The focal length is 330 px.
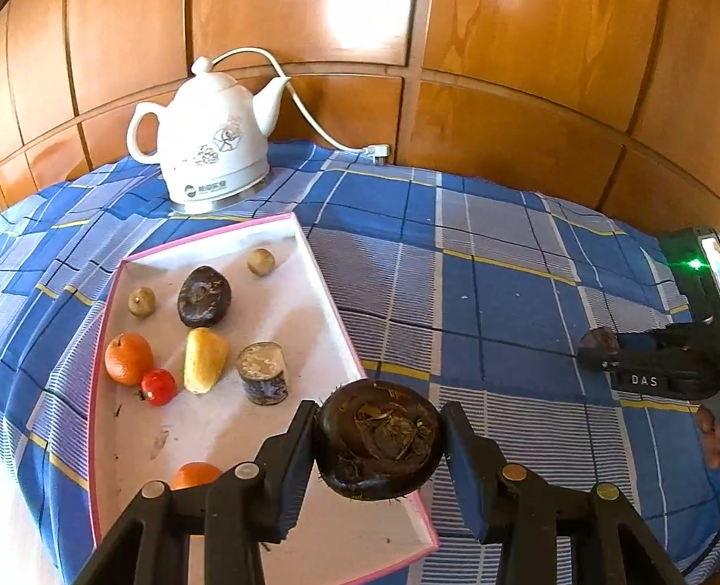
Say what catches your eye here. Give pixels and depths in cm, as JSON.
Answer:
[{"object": "kettle", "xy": [207, 140], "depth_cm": 31.8}, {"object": "pink-rimmed tray", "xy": [324, 296], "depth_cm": 23.9}]

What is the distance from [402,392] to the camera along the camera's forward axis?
107mm

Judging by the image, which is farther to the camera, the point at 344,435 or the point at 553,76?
the point at 553,76

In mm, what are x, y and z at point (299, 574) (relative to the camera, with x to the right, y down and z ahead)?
(-35, 146, 121)

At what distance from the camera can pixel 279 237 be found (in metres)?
0.316

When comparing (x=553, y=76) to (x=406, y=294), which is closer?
(x=406, y=294)

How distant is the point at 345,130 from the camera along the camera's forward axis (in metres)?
0.487

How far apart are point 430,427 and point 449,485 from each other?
3.92 inches

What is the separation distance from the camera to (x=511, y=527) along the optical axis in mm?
53

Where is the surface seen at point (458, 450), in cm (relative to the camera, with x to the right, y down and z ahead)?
(2.9, 4.7, 8.5)

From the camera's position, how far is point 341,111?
0.465 metres

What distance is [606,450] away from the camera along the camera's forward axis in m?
0.174

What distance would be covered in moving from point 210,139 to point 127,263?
16.6 cm

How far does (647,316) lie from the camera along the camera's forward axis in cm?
28.7

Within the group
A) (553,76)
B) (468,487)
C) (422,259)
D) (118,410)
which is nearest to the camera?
(468,487)

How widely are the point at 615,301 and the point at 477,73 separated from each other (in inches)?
14.62

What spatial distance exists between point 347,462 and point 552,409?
19.1cm

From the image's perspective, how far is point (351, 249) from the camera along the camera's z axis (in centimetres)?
32.0
